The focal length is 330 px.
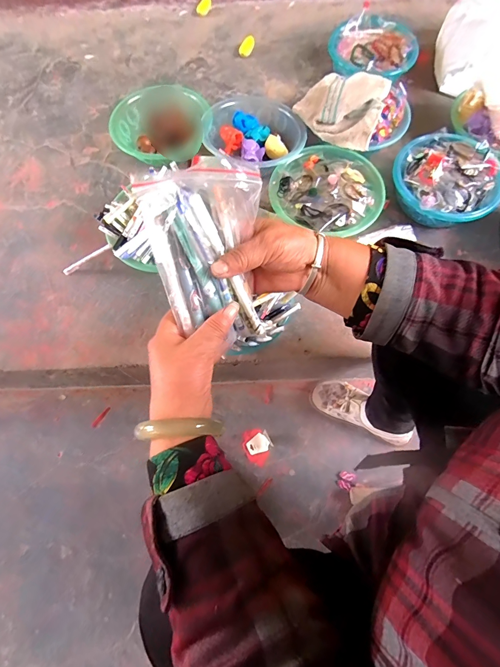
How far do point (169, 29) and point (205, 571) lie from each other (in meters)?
1.387

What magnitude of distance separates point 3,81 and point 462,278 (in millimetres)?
1314

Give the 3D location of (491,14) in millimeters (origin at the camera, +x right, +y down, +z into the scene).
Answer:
(613, -809, 838)

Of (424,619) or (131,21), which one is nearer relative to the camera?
(424,619)

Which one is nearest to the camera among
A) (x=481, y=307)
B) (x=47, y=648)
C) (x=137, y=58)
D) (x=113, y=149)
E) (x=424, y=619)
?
(x=424, y=619)

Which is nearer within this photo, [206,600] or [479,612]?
[479,612]

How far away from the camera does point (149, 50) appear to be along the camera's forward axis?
101.2cm

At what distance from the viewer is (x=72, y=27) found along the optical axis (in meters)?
1.061

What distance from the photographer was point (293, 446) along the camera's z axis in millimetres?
772

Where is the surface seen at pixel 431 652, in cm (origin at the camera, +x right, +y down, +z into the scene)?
(10.3, 18.1, 18.8)

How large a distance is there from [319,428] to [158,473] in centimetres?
60.2

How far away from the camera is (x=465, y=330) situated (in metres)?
0.312

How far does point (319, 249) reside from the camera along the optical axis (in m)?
0.314

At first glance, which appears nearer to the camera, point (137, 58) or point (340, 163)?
point (340, 163)

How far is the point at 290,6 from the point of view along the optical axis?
1062mm

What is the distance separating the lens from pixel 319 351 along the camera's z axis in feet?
2.153

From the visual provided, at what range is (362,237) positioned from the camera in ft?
2.390

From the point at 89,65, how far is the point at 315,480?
1.313 m

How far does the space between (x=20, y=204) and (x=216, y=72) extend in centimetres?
65.2

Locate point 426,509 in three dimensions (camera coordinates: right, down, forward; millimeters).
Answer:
(134, 134, 251)

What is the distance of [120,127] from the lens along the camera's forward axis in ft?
2.702

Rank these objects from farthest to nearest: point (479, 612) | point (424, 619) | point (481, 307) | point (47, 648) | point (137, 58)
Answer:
point (137, 58) → point (47, 648) → point (481, 307) → point (424, 619) → point (479, 612)

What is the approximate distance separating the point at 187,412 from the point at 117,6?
146.9cm
